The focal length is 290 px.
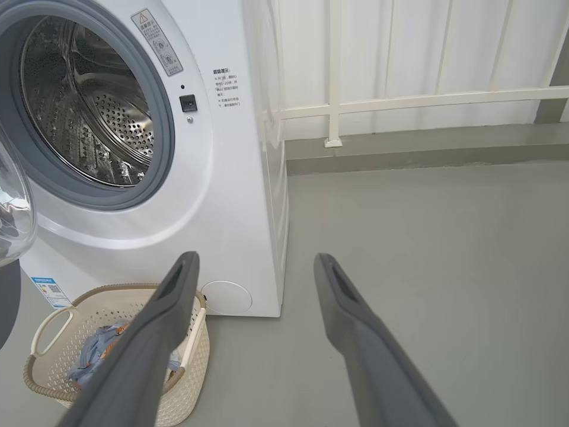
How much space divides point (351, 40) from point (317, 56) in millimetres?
123

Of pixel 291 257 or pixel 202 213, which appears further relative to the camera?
pixel 291 257

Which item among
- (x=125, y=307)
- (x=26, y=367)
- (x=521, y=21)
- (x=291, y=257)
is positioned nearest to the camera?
(x=26, y=367)

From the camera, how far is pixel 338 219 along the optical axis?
35.80 inches

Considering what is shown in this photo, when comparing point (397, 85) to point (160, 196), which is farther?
point (397, 85)

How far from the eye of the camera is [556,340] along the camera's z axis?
21.47 inches

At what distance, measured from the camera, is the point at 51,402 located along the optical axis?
1.559 feet

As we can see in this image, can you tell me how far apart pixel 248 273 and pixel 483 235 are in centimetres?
63.1

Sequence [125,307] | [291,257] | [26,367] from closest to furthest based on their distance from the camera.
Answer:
[26,367] < [125,307] < [291,257]

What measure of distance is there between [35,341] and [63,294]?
0.643 feet

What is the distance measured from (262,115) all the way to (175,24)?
15.5 cm

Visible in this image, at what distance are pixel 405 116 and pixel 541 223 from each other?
645 millimetres

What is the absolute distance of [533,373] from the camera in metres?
0.498

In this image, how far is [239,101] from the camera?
0.365 meters

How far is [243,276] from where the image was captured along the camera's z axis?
0.532 m

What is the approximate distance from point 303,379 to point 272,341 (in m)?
0.092

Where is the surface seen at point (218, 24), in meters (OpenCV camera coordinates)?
(-0.074, -0.213, 0.321)

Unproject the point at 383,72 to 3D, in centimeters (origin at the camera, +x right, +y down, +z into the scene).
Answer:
(35.7, -51.4, 111.2)

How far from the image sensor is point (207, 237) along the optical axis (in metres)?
0.487

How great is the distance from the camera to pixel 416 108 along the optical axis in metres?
1.259

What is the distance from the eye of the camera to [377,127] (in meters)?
1.298

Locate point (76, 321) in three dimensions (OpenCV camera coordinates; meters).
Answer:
(-0.393, 0.206, 0.504)

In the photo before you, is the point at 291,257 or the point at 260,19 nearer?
the point at 260,19
